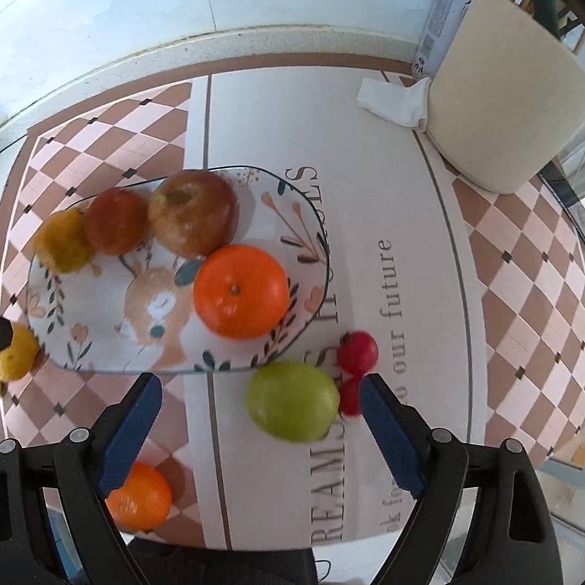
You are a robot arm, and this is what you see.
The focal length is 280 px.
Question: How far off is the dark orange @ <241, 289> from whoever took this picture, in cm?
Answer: The camera is 16.4 cm from the dark orange @ <241, 289>.

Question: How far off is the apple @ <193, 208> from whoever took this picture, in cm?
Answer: The camera is 16.8 cm from the apple @ <193, 208>.

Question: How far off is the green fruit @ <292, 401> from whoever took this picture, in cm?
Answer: The camera is 15.8 cm from the green fruit @ <292, 401>.

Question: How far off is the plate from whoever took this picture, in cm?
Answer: The camera is 21.9 cm from the plate.

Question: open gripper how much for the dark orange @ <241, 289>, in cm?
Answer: I'd estimate 5.9 cm.

